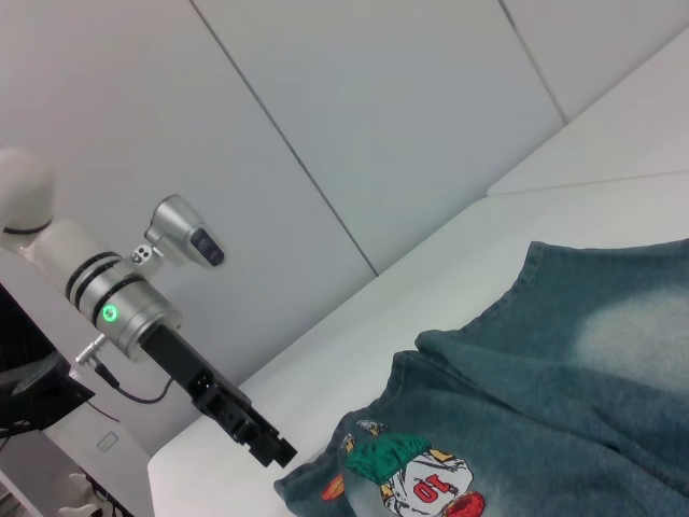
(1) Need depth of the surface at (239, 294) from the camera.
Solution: 882mm
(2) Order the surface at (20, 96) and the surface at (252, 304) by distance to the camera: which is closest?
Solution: the surface at (20, 96)
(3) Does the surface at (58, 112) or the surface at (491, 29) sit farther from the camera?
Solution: the surface at (491, 29)
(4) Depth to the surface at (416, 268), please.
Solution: 851mm
